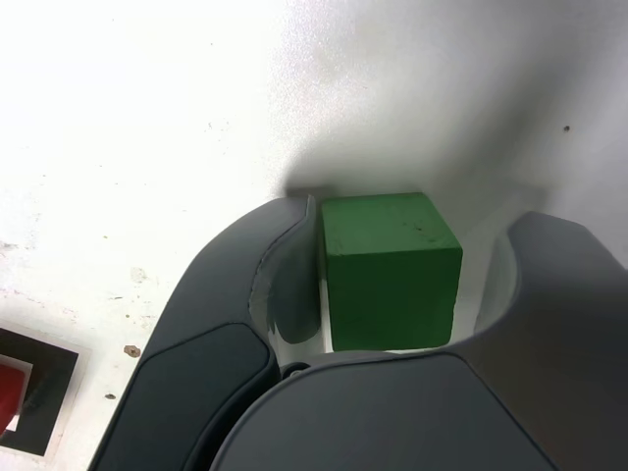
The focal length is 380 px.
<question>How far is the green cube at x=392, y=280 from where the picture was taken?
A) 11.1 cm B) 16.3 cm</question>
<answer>A</answer>
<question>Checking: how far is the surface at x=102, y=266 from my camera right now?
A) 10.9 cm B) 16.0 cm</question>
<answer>B</answer>
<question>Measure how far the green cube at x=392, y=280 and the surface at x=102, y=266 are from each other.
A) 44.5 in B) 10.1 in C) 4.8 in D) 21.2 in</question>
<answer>C</answer>
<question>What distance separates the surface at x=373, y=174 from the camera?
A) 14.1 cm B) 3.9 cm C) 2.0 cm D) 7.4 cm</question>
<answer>A</answer>
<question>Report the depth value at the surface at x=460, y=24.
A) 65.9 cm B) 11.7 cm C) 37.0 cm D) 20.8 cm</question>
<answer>B</answer>
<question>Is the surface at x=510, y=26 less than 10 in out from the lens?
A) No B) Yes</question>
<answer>B</answer>
